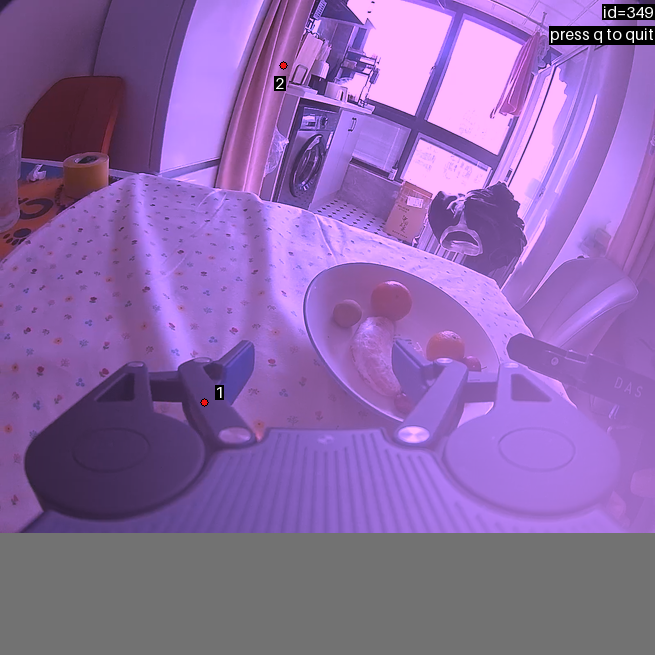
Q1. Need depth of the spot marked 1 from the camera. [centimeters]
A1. 7.1 cm

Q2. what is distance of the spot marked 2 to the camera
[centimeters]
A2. 100.3 cm

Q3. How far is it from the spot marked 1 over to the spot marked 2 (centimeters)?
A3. 127.6 cm

